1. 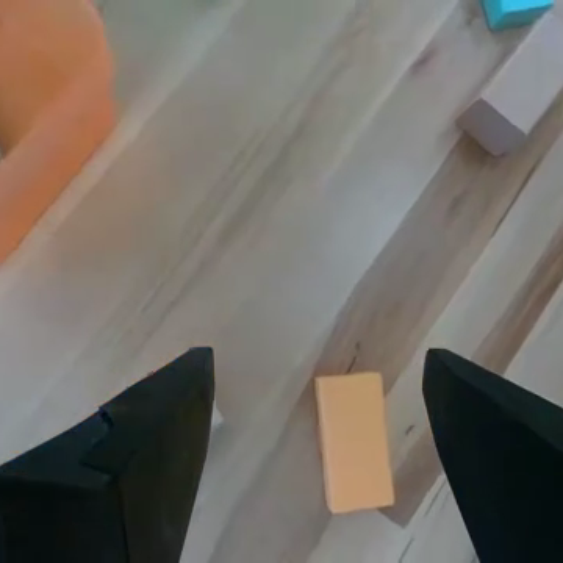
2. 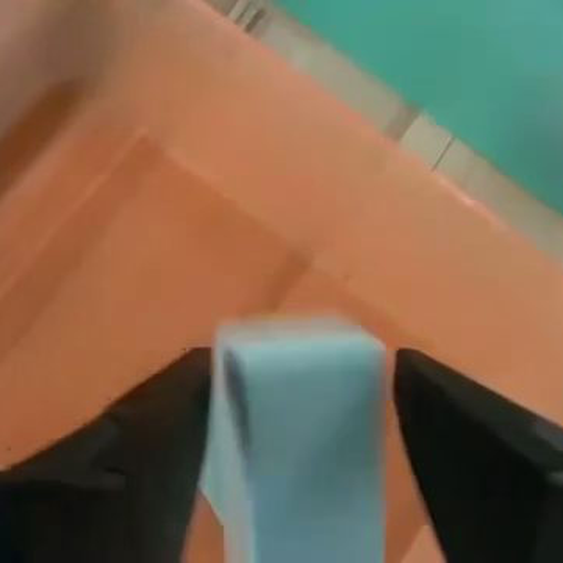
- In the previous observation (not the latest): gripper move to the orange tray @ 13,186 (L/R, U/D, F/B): 11 centimeters to the left / 2 centimeters up / 10 centimeters forward
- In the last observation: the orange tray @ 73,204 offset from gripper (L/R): 7 centimeters to the left
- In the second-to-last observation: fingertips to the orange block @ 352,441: 13 centimeters
